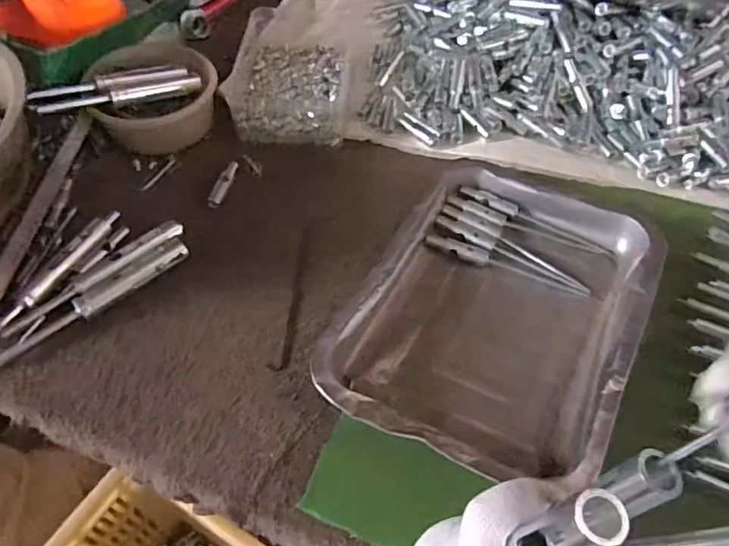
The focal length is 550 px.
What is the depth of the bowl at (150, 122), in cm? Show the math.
Opposite edges: (84, 79), (218, 79)
True span ≈ 12.3 cm
Span in the image = 218 - 84 = 134 px
Depth = focal length × true span / span in the image = 550 × 12.3 / 134 = 50.5 cm
